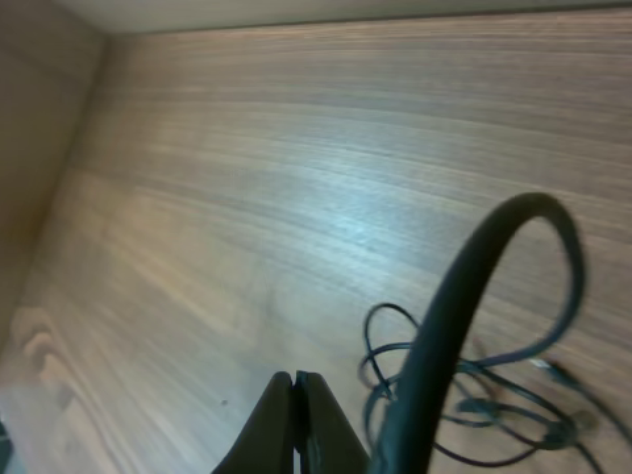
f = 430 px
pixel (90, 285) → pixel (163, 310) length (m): 0.222
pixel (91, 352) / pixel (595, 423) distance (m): 0.661
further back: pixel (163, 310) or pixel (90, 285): pixel (90, 285)
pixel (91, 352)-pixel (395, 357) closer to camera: pixel (395, 357)
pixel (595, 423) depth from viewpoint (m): 0.280
